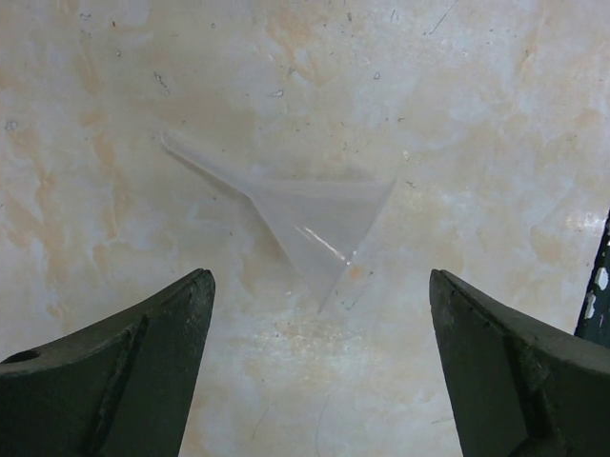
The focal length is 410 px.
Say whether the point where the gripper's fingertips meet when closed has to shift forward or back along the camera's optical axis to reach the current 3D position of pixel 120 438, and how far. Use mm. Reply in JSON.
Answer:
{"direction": "back", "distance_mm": 67}

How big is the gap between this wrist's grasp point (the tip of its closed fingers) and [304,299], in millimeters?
60

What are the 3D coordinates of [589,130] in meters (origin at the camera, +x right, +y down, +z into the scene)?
(0.141, -0.048, 0.197)

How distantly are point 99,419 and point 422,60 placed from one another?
7.26 inches

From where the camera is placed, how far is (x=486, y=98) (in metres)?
0.193

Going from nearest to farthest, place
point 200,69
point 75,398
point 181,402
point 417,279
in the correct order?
point 75,398 → point 181,402 → point 200,69 → point 417,279

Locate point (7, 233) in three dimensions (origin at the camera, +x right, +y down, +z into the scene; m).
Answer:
(-0.138, 0.002, 0.194)

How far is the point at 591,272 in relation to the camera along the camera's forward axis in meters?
0.211

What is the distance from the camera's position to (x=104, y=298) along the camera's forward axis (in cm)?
20.2

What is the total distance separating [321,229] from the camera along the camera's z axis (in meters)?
0.201

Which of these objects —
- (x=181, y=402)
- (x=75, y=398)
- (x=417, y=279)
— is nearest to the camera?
(x=75, y=398)

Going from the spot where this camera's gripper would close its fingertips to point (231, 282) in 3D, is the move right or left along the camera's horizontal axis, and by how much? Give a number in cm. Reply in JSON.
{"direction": "left", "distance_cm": 4.2}

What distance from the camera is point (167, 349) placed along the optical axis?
106 mm

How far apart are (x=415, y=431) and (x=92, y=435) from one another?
195mm

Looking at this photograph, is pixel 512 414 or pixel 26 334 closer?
pixel 512 414

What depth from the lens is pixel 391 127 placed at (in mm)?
193

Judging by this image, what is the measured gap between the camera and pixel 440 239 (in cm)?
20.4

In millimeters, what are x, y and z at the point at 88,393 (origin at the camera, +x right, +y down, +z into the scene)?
(-37, 28, 71)

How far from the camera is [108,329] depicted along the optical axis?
0.093m

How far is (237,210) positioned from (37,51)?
4.31 inches

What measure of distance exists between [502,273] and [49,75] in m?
0.234

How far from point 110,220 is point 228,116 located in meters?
0.074

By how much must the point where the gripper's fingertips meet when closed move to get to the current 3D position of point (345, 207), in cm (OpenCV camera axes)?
(1.4, -3.0, 5.0)

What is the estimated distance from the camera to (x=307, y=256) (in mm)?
203

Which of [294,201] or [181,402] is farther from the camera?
[294,201]

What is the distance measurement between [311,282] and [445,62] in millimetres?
123

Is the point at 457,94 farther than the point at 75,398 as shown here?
Yes
